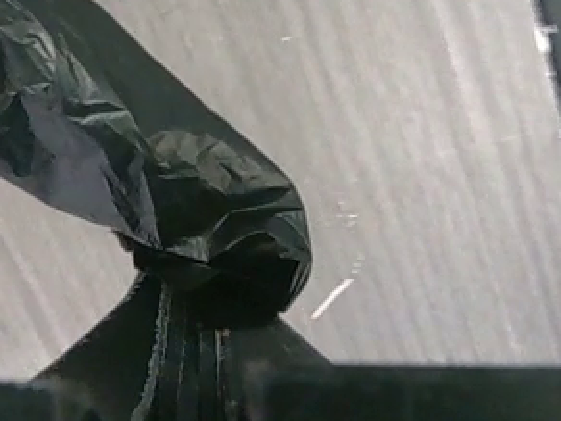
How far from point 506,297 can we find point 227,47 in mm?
144

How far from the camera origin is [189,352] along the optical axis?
3.48 inches

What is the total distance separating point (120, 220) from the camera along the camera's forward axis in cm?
10.9

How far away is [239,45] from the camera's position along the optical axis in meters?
0.270

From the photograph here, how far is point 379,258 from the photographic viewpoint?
0.988ft

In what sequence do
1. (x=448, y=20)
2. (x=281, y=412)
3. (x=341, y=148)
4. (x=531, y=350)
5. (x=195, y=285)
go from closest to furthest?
(x=281, y=412)
(x=195, y=285)
(x=448, y=20)
(x=341, y=148)
(x=531, y=350)

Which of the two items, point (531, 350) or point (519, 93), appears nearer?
point (519, 93)

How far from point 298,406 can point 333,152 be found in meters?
0.253

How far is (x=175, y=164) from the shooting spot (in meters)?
0.105

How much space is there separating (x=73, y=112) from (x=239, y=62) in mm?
176

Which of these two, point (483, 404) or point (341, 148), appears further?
point (341, 148)

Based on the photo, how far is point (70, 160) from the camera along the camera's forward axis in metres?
0.106

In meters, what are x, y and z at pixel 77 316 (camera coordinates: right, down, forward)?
(-0.089, 0.046, 0.327)

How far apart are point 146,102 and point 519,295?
230 millimetres

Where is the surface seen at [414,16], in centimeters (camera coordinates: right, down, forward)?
(4.6, -6.7, 26.1)

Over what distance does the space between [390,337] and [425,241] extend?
0.149 ft

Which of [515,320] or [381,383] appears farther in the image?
[515,320]

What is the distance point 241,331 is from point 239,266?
0.056 ft

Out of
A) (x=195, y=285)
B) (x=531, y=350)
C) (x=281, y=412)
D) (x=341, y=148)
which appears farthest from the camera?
(x=531, y=350)

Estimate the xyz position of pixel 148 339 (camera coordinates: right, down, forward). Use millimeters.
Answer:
(-16, 16, 92)

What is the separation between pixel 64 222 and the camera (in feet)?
1.009

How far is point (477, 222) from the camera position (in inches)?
11.45

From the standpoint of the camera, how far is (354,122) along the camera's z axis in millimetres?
279
